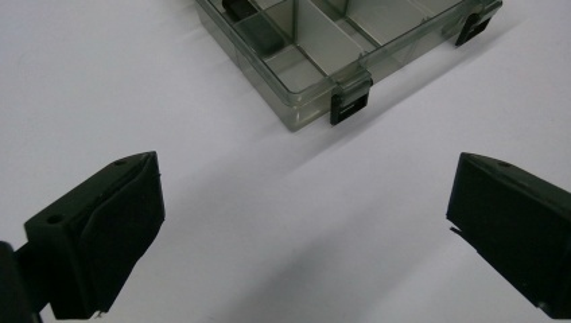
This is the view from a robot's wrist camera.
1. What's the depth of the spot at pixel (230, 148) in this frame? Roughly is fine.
18 cm
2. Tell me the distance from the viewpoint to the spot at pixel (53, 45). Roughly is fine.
22 cm
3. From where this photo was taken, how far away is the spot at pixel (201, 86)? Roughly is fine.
20 cm
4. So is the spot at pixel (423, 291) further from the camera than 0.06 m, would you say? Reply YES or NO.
YES
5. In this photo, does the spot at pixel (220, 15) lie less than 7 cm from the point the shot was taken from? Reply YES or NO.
NO
